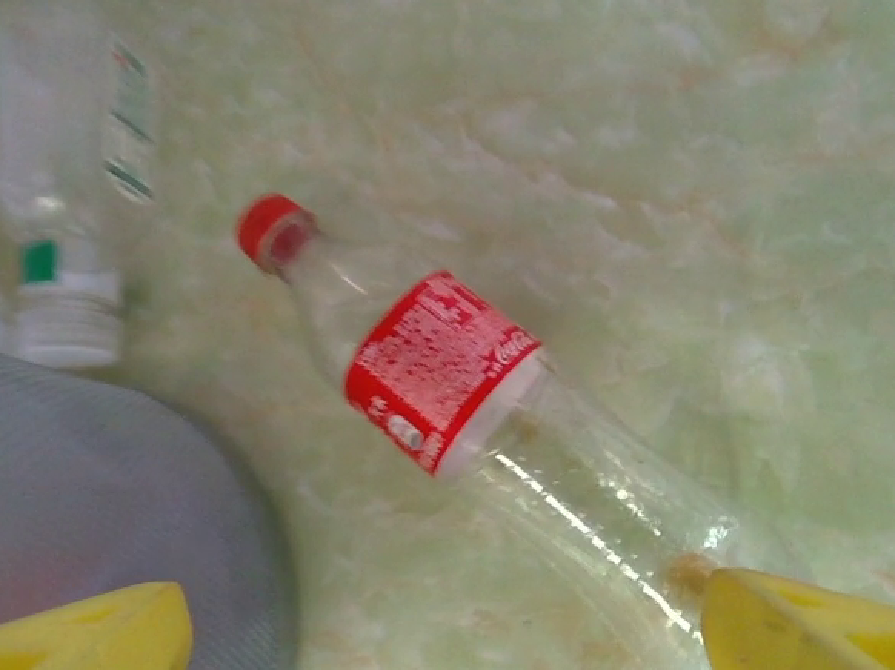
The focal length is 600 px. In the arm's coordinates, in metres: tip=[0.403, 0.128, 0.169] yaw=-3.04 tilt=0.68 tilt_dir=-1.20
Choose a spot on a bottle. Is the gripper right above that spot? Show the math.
Bottle: pixel (71, 157)
Going straight down, the gripper lands at: (527, 542)
Offset right in the picture ≈ -0.180 m
Offset up in the picture ≈ 0.164 m
Picture right, in the arm's axes = (cos(yaw), sin(yaw)) = (cos(-3.04), sin(-3.04)) = (-0.995, -0.101)
Picture up, in the arm's axes = (-sin(yaw), cos(yaw)) = (0.101, -0.995)
Move = offset right · picture right + offset up · picture up = -0.180 · (-0.995, -0.101) + 0.164 · (0.101, -0.995) = (0.196, -0.145) m
Target = tip + move = (0.403, 0.128) + (0.196, -0.145) = (0.599, -0.017) m
Length of the move = √(0.196² + (-0.145)²) = 0.244 m
Lined up (within 0.02 m)? 0.244 ≥ 0.02, so no
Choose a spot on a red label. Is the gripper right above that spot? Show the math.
Red label: pixel (437, 354)
Going straight down, the gripper lands at: (527, 542)
Offset right in the picture ≈ -0.021 m
Offset up in the picture ≈ 0.063 m
Picture right, in the arm's axes = (cos(yaw), sin(yaw)) = (cos(-3.04), sin(-3.04)) = (-0.995, -0.101)
Picture up, in the arm's axes = (-sin(yaw), cos(yaw)) = (0.101, -0.995)
Move = offset right · picture right + offset up · picture up = -0.021 · (-0.995, -0.101) + 0.063 · (0.101, -0.995) = (0.027, -0.061) m
Target = tip + move = (0.403, 0.128) + (0.027, -0.061) = (0.430, 0.067) m
Length of the move = √(0.027² + (-0.061)²) = 0.067 m
Lined up (within 0.02 m)? 0.067 ≥ 0.02, so no
